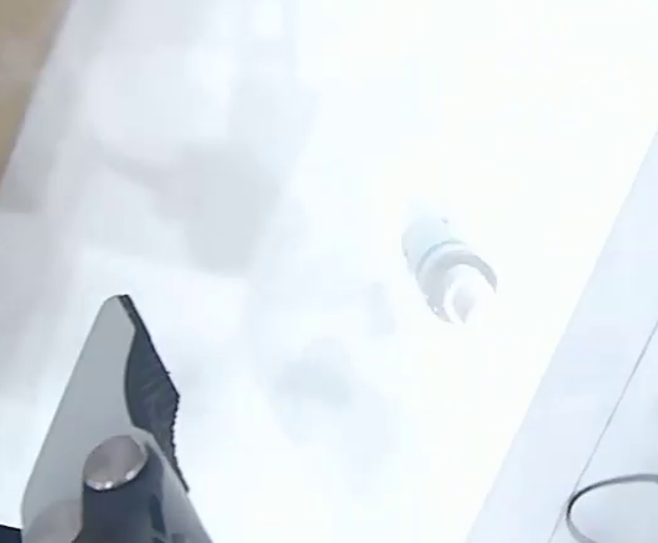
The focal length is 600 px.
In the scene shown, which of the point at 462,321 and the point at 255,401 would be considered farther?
the point at 255,401

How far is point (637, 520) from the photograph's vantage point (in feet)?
3.781

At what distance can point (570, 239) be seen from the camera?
39.7 centimetres

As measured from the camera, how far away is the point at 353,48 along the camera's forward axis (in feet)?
1.193

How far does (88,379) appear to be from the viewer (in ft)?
0.351

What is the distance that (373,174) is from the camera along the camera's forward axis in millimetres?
387

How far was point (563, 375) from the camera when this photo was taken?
3.572 ft

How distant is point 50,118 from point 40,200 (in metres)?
0.049

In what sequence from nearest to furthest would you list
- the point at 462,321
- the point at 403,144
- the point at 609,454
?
the point at 462,321 < the point at 403,144 < the point at 609,454

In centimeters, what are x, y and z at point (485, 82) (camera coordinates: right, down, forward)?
(9.6, -11.7, 36.6)

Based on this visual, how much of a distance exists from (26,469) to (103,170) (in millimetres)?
207

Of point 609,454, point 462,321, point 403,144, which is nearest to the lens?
point 462,321

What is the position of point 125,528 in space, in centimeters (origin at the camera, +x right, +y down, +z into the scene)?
(-2.5, 3.2, 8.2)

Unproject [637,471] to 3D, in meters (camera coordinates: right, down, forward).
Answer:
(0.608, 0.418, 1.127)

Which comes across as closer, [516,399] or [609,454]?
[516,399]

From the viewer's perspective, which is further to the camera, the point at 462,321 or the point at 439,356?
the point at 439,356

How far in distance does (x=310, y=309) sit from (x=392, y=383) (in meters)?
0.080

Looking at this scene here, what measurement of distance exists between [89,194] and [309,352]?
0.167 metres

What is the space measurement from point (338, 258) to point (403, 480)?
177 millimetres

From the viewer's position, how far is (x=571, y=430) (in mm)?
1107

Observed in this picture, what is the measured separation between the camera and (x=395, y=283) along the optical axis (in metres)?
0.408

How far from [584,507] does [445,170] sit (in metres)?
1.014

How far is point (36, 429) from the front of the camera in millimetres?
439
